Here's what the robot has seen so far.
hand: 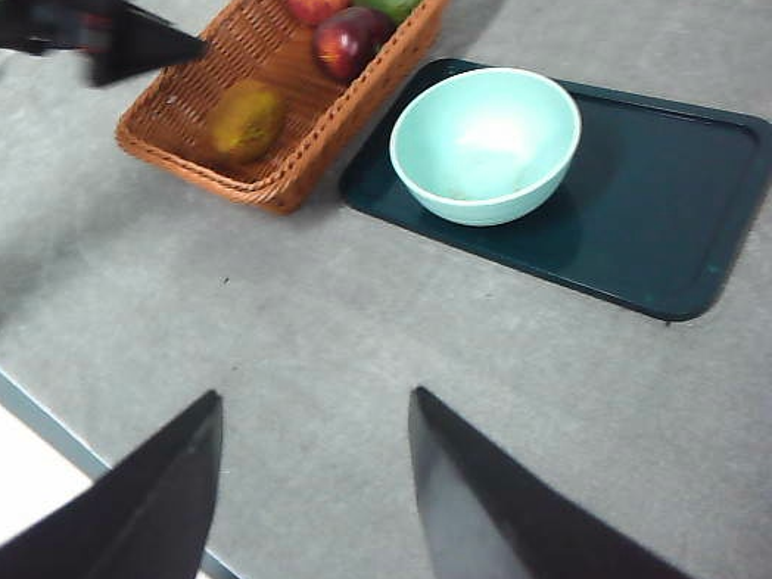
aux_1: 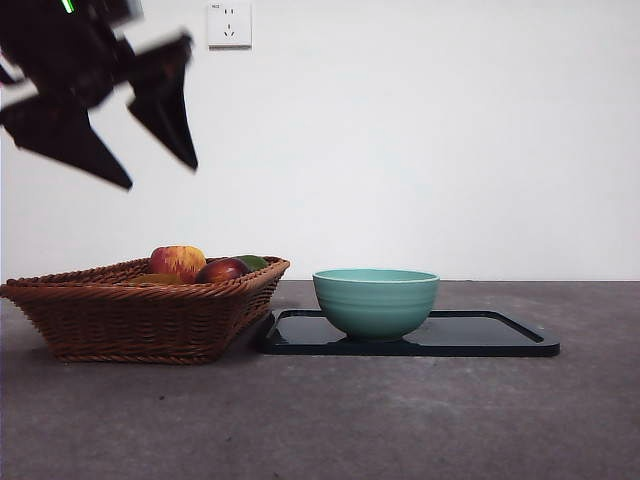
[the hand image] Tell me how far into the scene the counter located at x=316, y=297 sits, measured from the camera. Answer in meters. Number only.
0.473
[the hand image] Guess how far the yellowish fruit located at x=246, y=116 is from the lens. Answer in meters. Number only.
0.526
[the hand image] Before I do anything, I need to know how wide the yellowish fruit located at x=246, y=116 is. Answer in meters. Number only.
0.072
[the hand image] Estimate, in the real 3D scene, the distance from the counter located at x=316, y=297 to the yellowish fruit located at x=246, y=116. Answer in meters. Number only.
0.159
